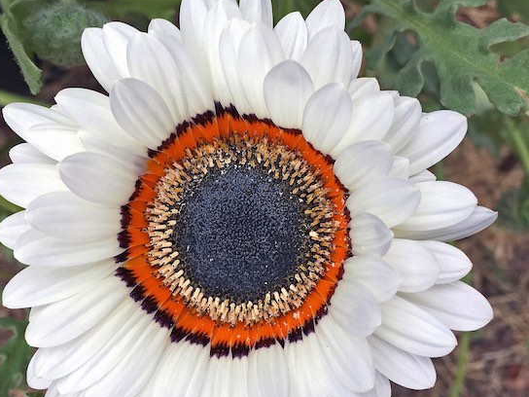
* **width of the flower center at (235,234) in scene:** 36 mm
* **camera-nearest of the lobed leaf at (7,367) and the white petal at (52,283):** the white petal
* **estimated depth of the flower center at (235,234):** 187 mm
